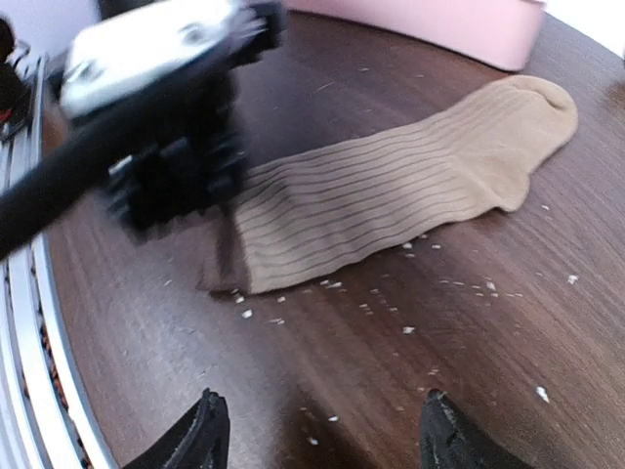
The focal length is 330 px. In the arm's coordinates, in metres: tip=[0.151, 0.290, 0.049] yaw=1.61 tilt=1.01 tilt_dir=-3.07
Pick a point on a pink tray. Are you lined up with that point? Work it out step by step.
Pink tray: pixel (491, 31)
Spot straight below the gripper: (329, 414)
Error right in the image ≈ 0.154 m
Error up in the image ≈ 0.262 m
Image right, in the arm's axes = (cos(yaw), sin(yaw)) = (cos(1.61), sin(1.61)) = (-0.039, 0.999)
Image up, in the arm's axes = (-sin(yaw), cos(yaw)) = (-0.999, -0.039)
Move = error right × image right + error up × image up = 0.154 × (-0.039, 0.999) + 0.262 × (-0.999, -0.039) = (-0.268, 0.144) m
Goal = tip + move = (0.151, 0.290) + (-0.268, 0.144) = (-0.117, 0.434) m
Distance to move = √((-0.268)² + 0.144²) = 0.304 m
Lined up (within 0.02 m)? 0.304 ≥ 0.02, so no
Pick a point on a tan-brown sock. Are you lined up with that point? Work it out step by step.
Tan-brown sock: pixel (317, 210)
Spot straight below the gripper: (329, 414)
Error right in the image ≈ -0.003 m
Error up in the image ≈ 0.104 m
Image right, in the arm's axes = (cos(yaw), sin(yaw)) = (cos(1.61), sin(1.61)) = (-0.039, 0.999)
Image up, in the arm's axes = (-sin(yaw), cos(yaw)) = (-0.999, -0.039)
Move = error right × image right + error up × image up = -0.003 × (-0.039, 0.999) + 0.104 × (-0.999, -0.039) = (-0.104, -0.007) m
Goal = tip + move = (0.151, 0.290) + (-0.104, -0.007) = (0.047, 0.283) m
Distance to move = √((-0.104)² + (-0.007)²) = 0.104 m
Lined up (within 0.02 m)? 0.104 ≥ 0.02, so no
